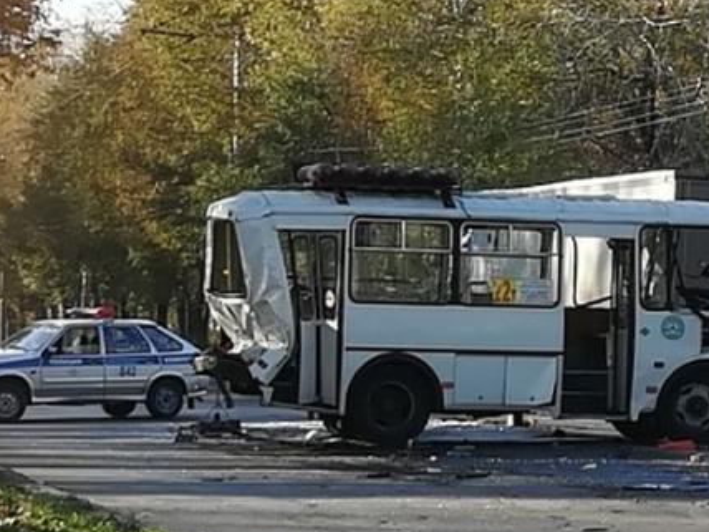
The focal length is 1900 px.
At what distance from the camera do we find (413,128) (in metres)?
43.5

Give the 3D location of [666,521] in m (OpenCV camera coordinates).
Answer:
(2.43, 1.99, 14.70)

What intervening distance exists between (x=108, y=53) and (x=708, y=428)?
4209cm

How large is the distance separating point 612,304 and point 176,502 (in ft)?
26.2

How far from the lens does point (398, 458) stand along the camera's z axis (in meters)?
20.8

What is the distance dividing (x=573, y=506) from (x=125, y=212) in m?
44.0

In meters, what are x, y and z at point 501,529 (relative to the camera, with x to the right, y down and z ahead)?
(1.09, 1.96, 14.11)

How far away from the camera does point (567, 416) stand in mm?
22582

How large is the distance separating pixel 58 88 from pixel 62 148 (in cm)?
195

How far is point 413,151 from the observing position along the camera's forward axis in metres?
43.5

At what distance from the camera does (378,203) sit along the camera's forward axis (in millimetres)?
21520

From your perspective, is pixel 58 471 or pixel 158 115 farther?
pixel 158 115

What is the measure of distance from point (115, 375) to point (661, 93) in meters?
14.5

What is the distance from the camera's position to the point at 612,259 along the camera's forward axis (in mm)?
22556

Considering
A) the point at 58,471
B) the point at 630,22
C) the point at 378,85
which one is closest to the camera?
the point at 58,471

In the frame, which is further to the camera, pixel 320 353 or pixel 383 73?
pixel 383 73

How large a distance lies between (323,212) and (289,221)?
1.30 feet

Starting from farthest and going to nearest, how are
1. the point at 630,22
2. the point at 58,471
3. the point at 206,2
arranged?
the point at 206,2
the point at 630,22
the point at 58,471

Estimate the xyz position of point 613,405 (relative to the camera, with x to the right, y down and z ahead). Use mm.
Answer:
(3062, 1647, 22371)

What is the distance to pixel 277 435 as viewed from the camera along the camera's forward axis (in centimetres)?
2407

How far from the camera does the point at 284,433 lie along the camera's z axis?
24255 mm

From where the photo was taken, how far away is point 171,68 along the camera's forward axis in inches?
2235
